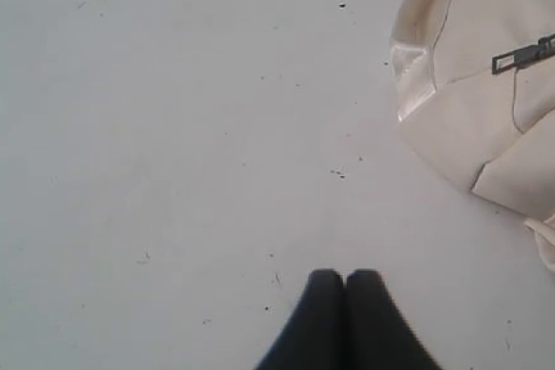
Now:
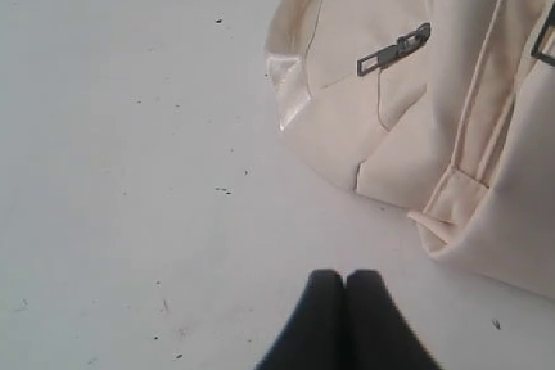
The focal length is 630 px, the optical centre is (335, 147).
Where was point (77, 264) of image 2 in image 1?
[195, 227]
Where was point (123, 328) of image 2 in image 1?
[235, 295]
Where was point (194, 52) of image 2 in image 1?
[316, 34]
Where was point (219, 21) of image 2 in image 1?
[342, 5]
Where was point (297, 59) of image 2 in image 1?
[424, 51]
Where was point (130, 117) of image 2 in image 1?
[251, 92]
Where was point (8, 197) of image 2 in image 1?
[136, 155]
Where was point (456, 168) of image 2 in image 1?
out of view
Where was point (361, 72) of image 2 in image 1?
[496, 70]
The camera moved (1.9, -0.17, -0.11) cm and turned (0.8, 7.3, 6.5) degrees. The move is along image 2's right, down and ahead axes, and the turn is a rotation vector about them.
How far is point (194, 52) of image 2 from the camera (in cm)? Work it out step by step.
In image 1: (316, 34)
Lens distortion: small
With the camera's turn undone = (316, 34) rotated by (-0.8, -7.3, -6.5) degrees = (223, 49)
Shift in x = 223 - 194 = 29 px
Pixels from centre = 223 - 335 = -112 px
Depth = (focal length × move right - pixels from centre × move ahead) / shift = (630 × 1.9 - (-112) × (-0.11)) / 29 = (1197 - 12.32) / 29 = 1184.68 / 29 = 40.9 cm
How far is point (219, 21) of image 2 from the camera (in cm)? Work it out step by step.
In image 1: (342, 5)
Lens distortion: small
With the camera's turn undone = (342, 5) rotated by (-0.8, -7.3, -6.5) degrees = (246, 18)
Shift in x = 246 - 219 = 27 px
Pixels from centre = 246 - 335 = -89 px
Depth = (focal length × move right - pixels from centre × move ahead) / shift = (630 × 1.9 - (-89) × (-0.11)) / 27 = (1197 - 9.79) / 27 = 1187.21 / 27 = 44.0 cm
